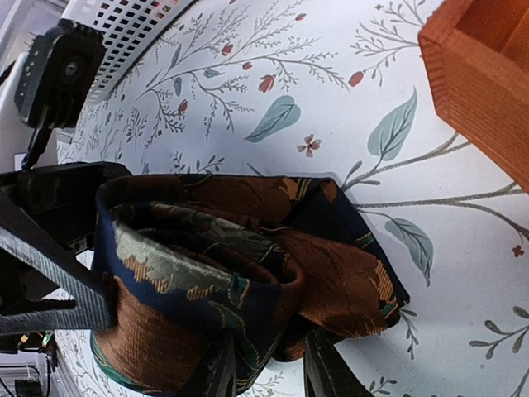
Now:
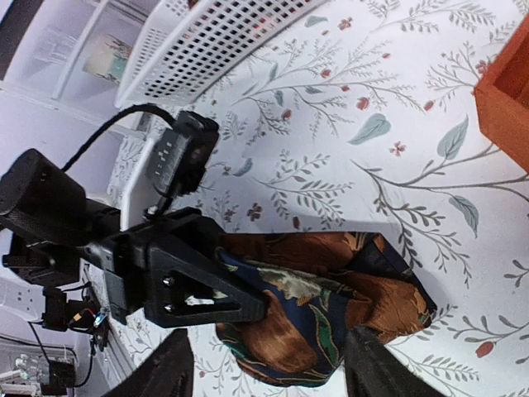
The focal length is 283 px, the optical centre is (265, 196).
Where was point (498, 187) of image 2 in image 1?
[464, 204]
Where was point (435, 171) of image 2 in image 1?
[364, 179]
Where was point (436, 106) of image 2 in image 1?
[366, 78]
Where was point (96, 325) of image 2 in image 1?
[44, 345]
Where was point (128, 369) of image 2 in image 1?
[76, 392]
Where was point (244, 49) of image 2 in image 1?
[148, 32]
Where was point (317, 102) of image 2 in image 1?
[215, 88]
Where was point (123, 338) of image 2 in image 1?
[67, 360]
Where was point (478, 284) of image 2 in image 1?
[429, 352]
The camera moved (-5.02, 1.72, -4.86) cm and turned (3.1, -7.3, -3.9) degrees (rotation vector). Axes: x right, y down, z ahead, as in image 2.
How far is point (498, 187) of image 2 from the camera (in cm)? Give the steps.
Same point in image 1: (464, 204)
Lens distortion: too large to triangulate
Depth by eye ~ 12.0 cm
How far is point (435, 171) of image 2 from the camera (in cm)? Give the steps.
Same point in image 1: (364, 179)
Lens distortion: too large to triangulate
Depth by eye ~ 14.9 cm
